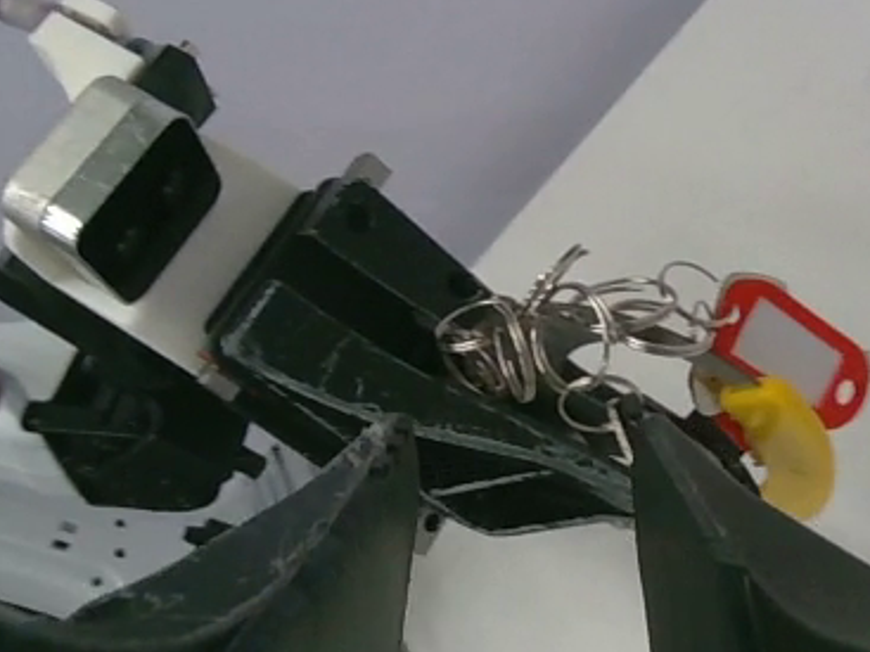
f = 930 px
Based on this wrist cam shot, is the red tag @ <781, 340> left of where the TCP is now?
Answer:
no
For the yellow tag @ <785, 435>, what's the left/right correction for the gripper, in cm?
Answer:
5.8 to the right
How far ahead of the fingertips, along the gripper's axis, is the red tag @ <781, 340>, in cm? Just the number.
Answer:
4.5
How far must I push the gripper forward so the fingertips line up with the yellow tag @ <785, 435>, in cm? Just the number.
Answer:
3.2
